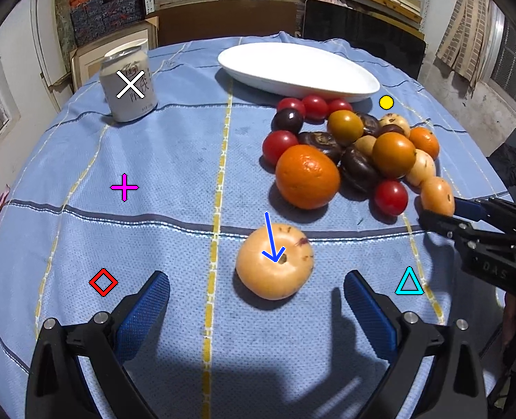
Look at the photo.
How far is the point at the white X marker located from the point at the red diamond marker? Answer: Measured point to point, the point at the white X marker and the point at the red diamond marker are 20.4 cm apart.
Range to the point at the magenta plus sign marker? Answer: The point at the magenta plus sign marker sits 15.7 cm from the camera.
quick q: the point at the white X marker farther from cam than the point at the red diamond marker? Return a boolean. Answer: True
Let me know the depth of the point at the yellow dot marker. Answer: The depth of the point at the yellow dot marker is 28.9 cm.
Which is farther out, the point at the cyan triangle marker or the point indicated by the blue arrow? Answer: Comparing the point indicated by the blue arrow and the point at the cyan triangle marker, the more distant object is the point at the cyan triangle marker.
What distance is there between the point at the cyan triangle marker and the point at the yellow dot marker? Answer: Taking depth into account, the point at the cyan triangle marker and the point at the yellow dot marker are 31.5 cm apart.
